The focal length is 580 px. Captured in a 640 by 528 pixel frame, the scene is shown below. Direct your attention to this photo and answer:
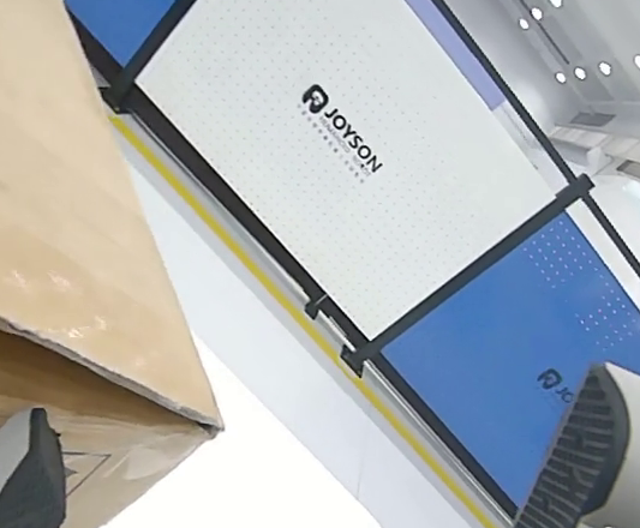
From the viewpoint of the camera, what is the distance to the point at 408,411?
2.46 metres

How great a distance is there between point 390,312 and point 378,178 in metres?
0.58

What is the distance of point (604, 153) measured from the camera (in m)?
7.08

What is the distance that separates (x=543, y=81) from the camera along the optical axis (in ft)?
24.46

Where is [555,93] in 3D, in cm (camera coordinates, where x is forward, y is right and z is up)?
(749.6, 291.8, 206.5)

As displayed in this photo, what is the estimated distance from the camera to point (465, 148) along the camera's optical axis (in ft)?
7.56

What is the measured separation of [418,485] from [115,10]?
7.203ft

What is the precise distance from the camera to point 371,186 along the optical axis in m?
2.41

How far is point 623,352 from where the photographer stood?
7.801ft

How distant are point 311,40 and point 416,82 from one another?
42.8 cm

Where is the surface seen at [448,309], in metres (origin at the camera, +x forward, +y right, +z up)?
(2.471, 0.539, -0.220)

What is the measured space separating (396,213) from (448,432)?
40.10 inches

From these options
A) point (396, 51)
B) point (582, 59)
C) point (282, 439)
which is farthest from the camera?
point (582, 59)

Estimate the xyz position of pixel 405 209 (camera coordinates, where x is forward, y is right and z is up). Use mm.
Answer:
(2406, 339, 192)

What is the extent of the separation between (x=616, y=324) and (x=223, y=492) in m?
2.36

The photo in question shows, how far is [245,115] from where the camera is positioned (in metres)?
2.43

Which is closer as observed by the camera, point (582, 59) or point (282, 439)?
point (282, 439)

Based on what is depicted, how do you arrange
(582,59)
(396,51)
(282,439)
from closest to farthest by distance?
1. (282,439)
2. (396,51)
3. (582,59)

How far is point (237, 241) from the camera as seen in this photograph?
228.8 cm

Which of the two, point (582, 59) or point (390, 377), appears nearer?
point (390, 377)

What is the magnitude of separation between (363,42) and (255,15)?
42.9 cm

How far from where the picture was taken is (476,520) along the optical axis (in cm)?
224.4
